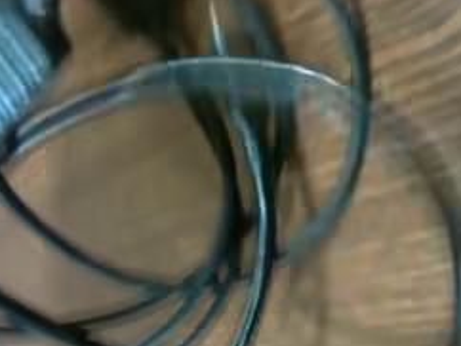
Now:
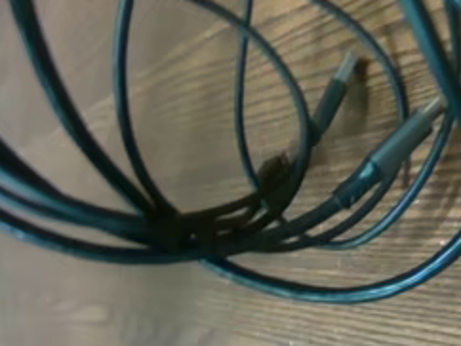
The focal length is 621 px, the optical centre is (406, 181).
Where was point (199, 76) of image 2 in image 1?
out of view
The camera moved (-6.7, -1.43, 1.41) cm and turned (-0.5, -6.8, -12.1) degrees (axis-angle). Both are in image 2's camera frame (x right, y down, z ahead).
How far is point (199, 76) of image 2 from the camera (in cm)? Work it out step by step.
Same point in image 1: out of view, so can't triangulate
Estimated depth: about 34.3 cm
